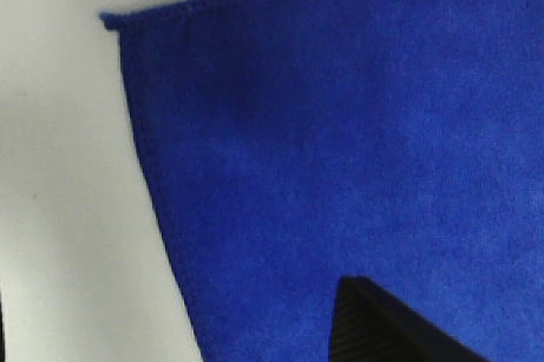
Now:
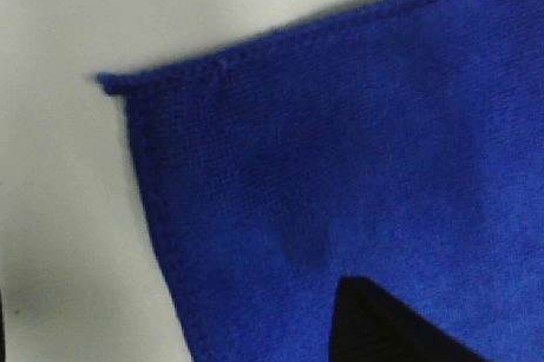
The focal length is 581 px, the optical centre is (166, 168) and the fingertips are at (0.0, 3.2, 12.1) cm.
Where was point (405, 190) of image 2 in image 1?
[324, 117]
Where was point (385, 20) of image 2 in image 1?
out of view
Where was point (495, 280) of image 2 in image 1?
[396, 196]
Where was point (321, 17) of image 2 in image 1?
out of view
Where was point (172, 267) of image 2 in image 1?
[151, 167]
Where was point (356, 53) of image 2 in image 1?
[287, 7]
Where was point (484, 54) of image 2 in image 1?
[382, 14]
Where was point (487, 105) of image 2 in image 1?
[386, 54]
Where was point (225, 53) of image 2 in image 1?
[191, 1]
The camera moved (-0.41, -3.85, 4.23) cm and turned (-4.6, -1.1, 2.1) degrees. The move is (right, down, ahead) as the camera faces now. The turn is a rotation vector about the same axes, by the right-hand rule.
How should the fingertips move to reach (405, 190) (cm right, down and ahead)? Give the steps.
Match in image 1: (324, 117)
Lens distortion: small
Without the rotation = (324, 117) rotated by (4.6, 1.1, -2.1) degrees = (335, 63)
Disparity in y = 63 - 190 = -127 px
Pixels from centre = 63 - 168 = -105 px
Depth = (focal length · move down - pixels from centre · move ahead) / disparity = (581 · (-3.85) - (-105) · 4.23) / (-127) = (-2236.85 - (-444.15)) / (-127) = -1792.7 / (-127) = 14.1 cm
Right of the camera = (x - centre x) · depth / focal length = (405 - 166) · 14.1 / 581 = 5.8 cm
Down from the camera = (y - centre y) · depth / focal length = (190 - 168) · 14.1 / 581 = 0.5 cm
Offset = (right, down, depth) - fingertips = (5.8, 0.5, 14.1) - (0.0, 3.2, 12.1) = (5.8, -2.7, 2.0) cm
Is that point where the fingertips would close? no
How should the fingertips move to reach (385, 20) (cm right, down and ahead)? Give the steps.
Match in image 1: out of view, so can't triangulate
Estimated depth ≈ 12.8 cm
Right of the camera = (x - centre x) · depth / focal length = (385 - 166) · 12.8 / 581 = 4.8 cm
Down from the camera = (y - centre y) · depth / focal length = (20 - 168) · 12.8 / 581 = -3.3 cm
Offset = (right, down, depth) - fingertips = (4.8, -3.3, 12.8) - (0.0, 3.2, 12.1) = (4.8, -6.5, 0.7) cm
Is that point where the fingertips would close? no
